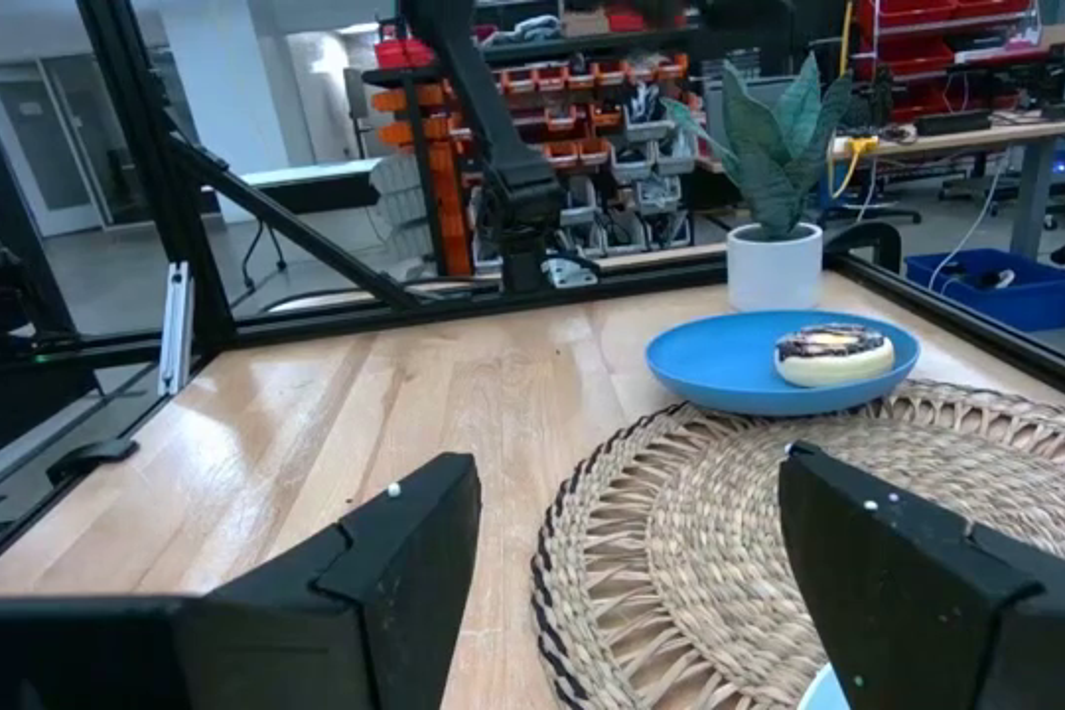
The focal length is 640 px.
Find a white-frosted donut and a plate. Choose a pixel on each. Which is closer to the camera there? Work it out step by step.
White-frosted donut: pixel (837, 354), depth ≈ 44.7 cm
Plate: pixel (710, 357), depth ≈ 52.9 cm
Compare the depths: 44.7 < 52.9
Closer: white-frosted donut
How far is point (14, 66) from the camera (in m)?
3.965
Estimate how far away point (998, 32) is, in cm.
377.9
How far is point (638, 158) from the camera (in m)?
2.267
